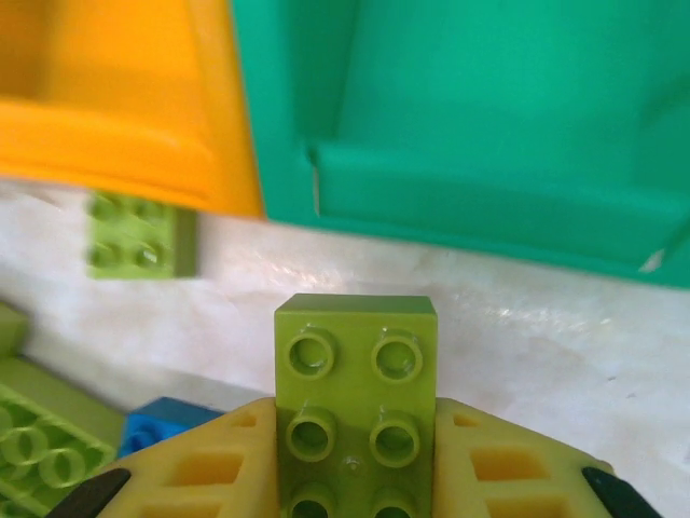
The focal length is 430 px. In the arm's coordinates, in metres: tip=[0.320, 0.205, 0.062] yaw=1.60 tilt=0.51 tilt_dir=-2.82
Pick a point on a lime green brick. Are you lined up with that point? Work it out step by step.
Lime green brick: at (356, 401)
Where the gripper would land: (348, 424)
Gap right in the image: about 0.003 m
Gap up in the image: about 0.008 m
Image right, in the arm's axes = (cos(yaw), sin(yaw)) = (cos(1.60), sin(1.60)) = (-0.029, 1.000)
Image up, in the arm's axes = (-sin(yaw), cos(yaw)) = (-1.000, -0.029)
Move = gap right * image right + gap up * image up = 0.003 * (-0.029, 1.000) + 0.008 * (-1.000, -0.029) = (-0.008, 0.003) m
New position = tip + move = (0.320, 0.205) + (-0.008, 0.003) = (0.312, 0.208) m
Length of the move = sqrt((-0.008)^2 + 0.003^2) = 0.009 m
Lined up (within 0.02 m)? 0.009 < 0.02, so yes
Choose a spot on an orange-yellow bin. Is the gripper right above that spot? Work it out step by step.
Orange-yellow bin: at (97, 97)
Where the gripper would land: (348, 424)
Gap right in the image: about -0.105 m
Gap up in the image: about 0.102 m
Image right, in the arm's axes = (cos(yaw), sin(yaw)) = (cos(1.60), sin(1.60)) = (-0.029, 1.000)
Image up, in the arm's axes = (-sin(yaw), cos(yaw)) = (-1.000, -0.029)
Move = gap right * image right + gap up * image up = -0.105 * (-0.029, 1.000) + 0.102 * (-1.000, -0.029) = (-0.099, -0.108) m
New position = tip + move = (0.320, 0.205) + (-0.099, -0.108) = (0.221, 0.097) m
Length of the move = sqrt((-0.099)^2 + (-0.108)^2) = 0.147 m
Lined up (within 0.02 m)? 0.147 >= 0.02, so no
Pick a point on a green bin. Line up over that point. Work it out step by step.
Green bin: at (464, 140)
Where the gripper would land: (348, 424)
Gap right in the image: about 0.032 m
Gap up in the image: about 0.078 m
Image right, in the arm's axes = (cos(yaw), sin(yaw)) = (cos(1.60), sin(1.60)) = (-0.029, 1.000)
Image up, in the arm's axes = (-sin(yaw), cos(yaw)) = (-1.000, -0.029)
Move = gap right * image right + gap up * image up = 0.032 * (-0.029, 1.000) + 0.078 * (-1.000, -0.029) = (-0.079, 0.030) m
New position = tip + move = (0.320, 0.205) + (-0.079, 0.030) = (0.241, 0.235) m
Length of the move = sqrt((-0.079)^2 + 0.030^2) = 0.085 m
Lined up before the move (within 0.02 m)? 0.085 >= 0.02, so no
